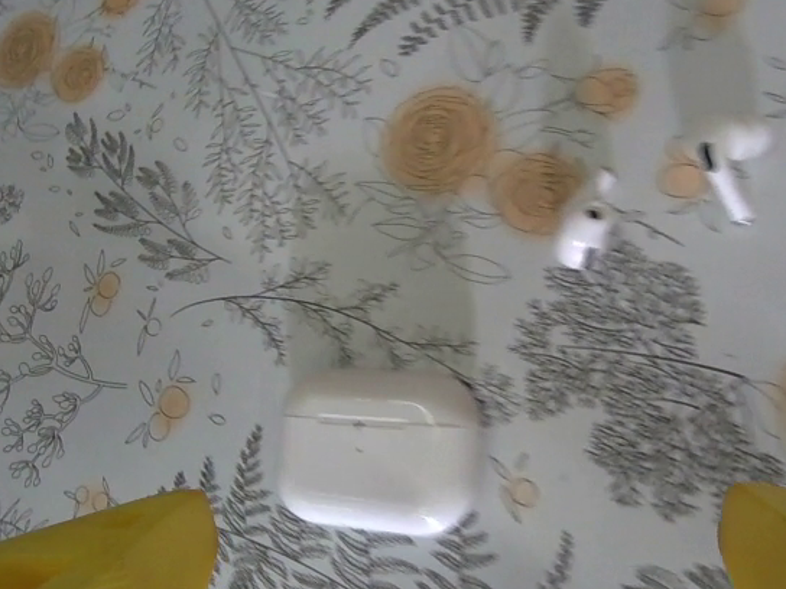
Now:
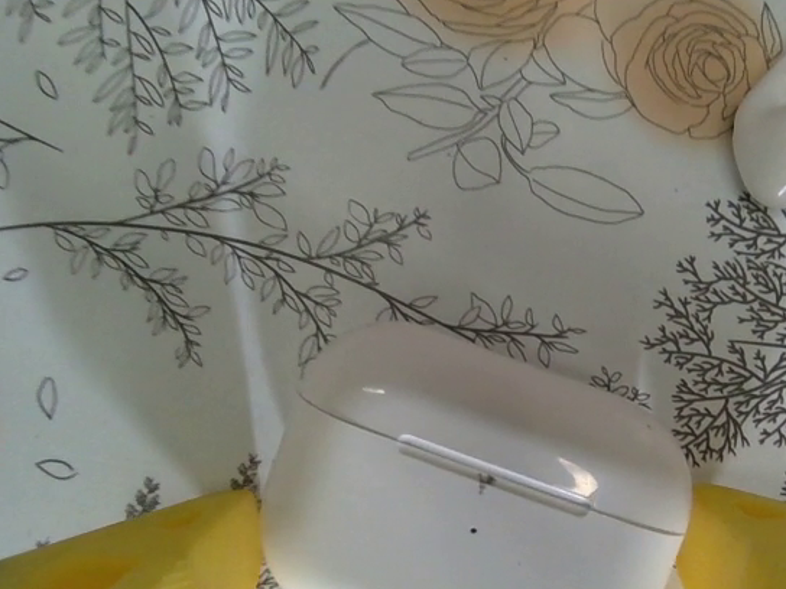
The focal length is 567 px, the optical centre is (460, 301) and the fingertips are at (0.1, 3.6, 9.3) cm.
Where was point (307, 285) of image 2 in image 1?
[337, 323]
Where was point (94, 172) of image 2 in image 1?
[244, 272]
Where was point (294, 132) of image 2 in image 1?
[334, 246]
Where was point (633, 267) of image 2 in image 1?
[504, 306]
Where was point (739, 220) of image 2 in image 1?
[563, 277]
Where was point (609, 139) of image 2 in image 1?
[491, 238]
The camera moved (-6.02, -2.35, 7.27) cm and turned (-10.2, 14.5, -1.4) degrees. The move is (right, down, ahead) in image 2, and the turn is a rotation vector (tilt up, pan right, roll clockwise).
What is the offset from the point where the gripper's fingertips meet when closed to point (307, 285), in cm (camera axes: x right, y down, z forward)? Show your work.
Same point in image 1: (337, 323)
Lens distortion: small
With the camera's turn undone = (337, 323) rotated by (10.2, -14.5, 1.4) degrees = (173, 213)
Parallax in x = 173 - 307 = -134 px
Pixels from centre = 173 - 460 = -287 px
Depth = (focal length * move right - pixels from centre * move ahead) / parallax = (567 * (-6.02) - (-287) * 7.27) / (-134) = (-3413.34 - (-2086.49)) / (-134) = -1326.85 / (-134) = 9.9 cm
Right of the camera = (x - centre x) * depth / focal length = (307 - 460) * 9.9 / 567 = -2.7 cm
Down from the camera = (y - centre y) * depth / focal length = (285 - 301) * 9.9 / 567 = -0.3 cm
From the fingertips = (right, down, depth) - fingertips = (-2.7, -0.3, 9.9) - (0.1, 3.6, 9.3) = (-2.8, -3.9, 0.6) cm
Is that point where the fingertips would close? no
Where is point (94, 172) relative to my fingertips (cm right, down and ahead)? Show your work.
Same point in image 1: (244, 272)
Lens distortion: small
With the camera's turn undone = (244, 272) rotated by (10.2, -14.5, 1.4) degrees = (50, 148)
Parallax in x = 50 - 94 = -44 px
Pixels from centre = 50 - 460 = -410 px
Depth = (focal length * move right - pixels from centre * move ahead) / parallax = (567 * (-6.02) - (-410) * 7.27) / (-44) = (-3413.34 - (-2980.7)) / (-44) = -432.64 / (-44) = 9.8 cm
Right of the camera = (x - centre x) * depth / focal length = (94 - 460) * 9.8 / 567 = -6.3 cm
Down from the camera = (y - centre y) * depth / focal length = (172 - 301) * 9.8 / 567 = -2.2 cm
From the fingertips = (right, down, depth) - fingertips = (-6.3, -2.2, 9.8) - (0.1, 3.6, 9.3) = (-6.4, -5.8, 0.5) cm
Is that point where the fingertips would close? no
